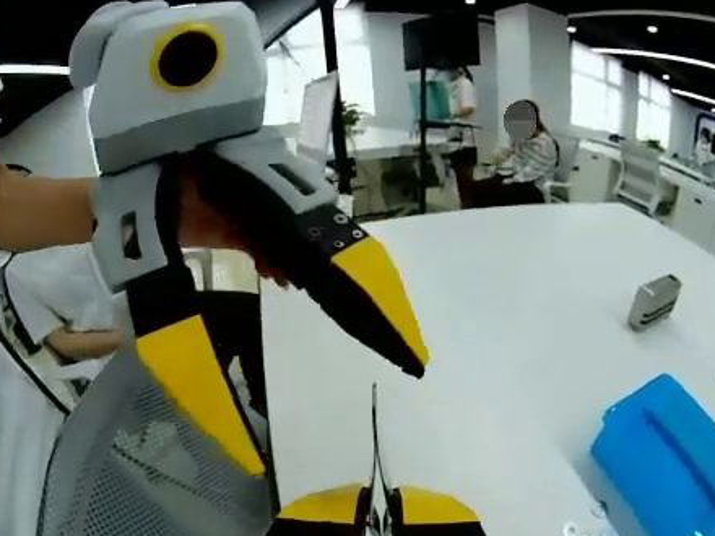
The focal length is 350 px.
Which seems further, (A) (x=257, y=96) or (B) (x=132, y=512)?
(B) (x=132, y=512)

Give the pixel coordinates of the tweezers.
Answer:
(376, 447)

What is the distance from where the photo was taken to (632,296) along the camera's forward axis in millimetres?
438

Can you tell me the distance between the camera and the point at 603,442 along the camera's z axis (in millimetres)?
209

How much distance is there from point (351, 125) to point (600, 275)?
8.992 ft

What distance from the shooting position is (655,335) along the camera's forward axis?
34.9cm

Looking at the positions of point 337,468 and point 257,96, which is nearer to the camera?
point 257,96

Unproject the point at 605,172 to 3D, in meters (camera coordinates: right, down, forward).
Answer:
(2.117, -0.927, 2.356)

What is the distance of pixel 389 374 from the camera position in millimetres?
353

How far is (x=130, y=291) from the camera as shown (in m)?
0.086

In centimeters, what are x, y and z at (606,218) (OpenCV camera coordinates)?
(68.6, -16.7, 77.1)

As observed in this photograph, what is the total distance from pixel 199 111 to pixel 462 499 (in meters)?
0.300

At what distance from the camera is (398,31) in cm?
353.8

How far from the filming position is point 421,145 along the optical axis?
1.797 metres

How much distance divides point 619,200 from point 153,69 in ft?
10.429

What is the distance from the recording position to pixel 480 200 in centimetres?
210.9

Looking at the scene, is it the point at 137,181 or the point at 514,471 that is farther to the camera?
the point at 514,471

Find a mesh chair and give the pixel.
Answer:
[145,522]

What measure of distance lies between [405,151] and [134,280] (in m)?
2.107
